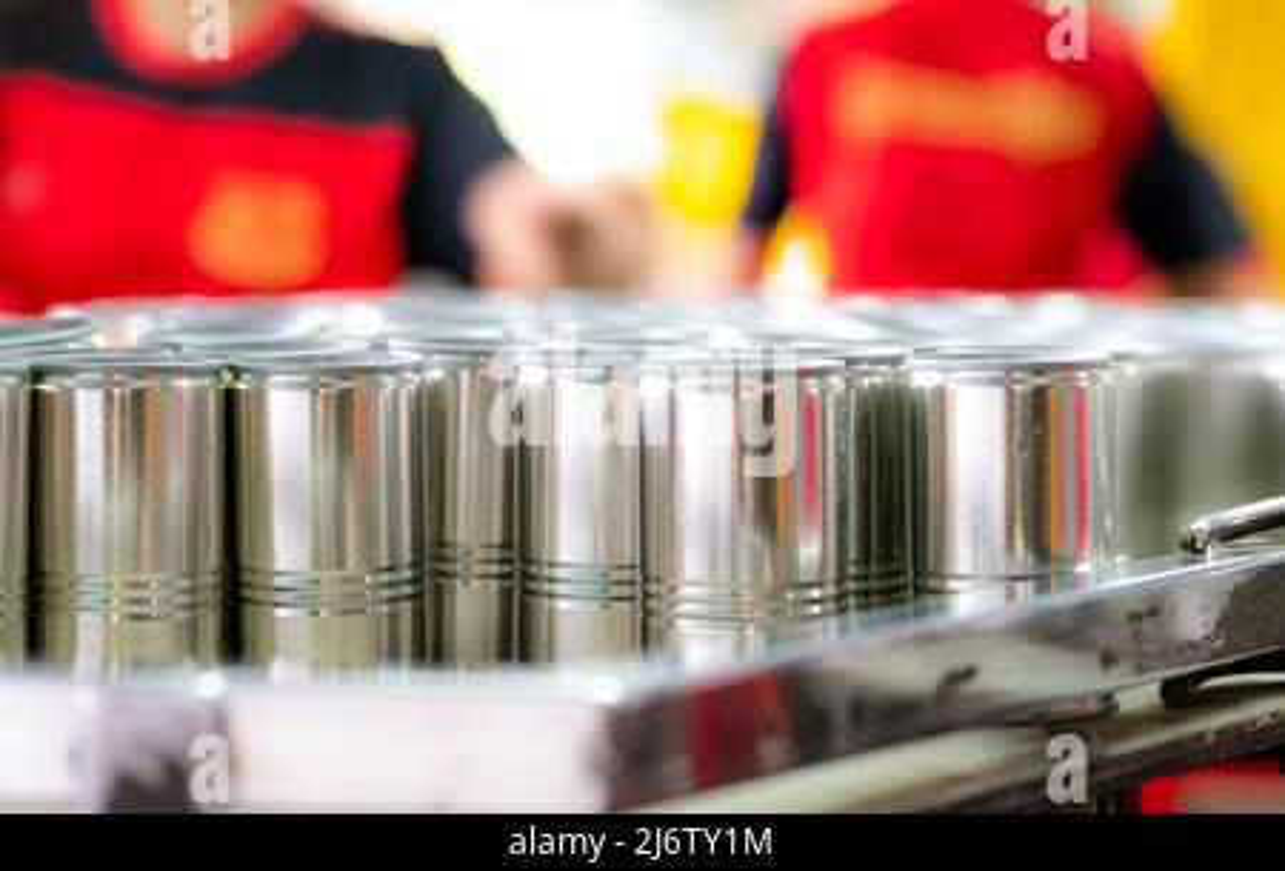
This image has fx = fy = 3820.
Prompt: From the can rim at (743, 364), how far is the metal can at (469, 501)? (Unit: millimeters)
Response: ~87 mm

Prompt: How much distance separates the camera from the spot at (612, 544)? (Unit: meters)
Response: It's about 0.992 m away.

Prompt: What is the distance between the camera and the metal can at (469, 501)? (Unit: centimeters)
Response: That's 101.7 cm.

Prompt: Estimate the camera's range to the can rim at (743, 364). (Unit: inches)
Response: Approximately 38.7 in.

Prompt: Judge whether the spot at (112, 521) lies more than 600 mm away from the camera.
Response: Yes.

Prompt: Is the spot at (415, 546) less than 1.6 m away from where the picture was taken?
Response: Yes.

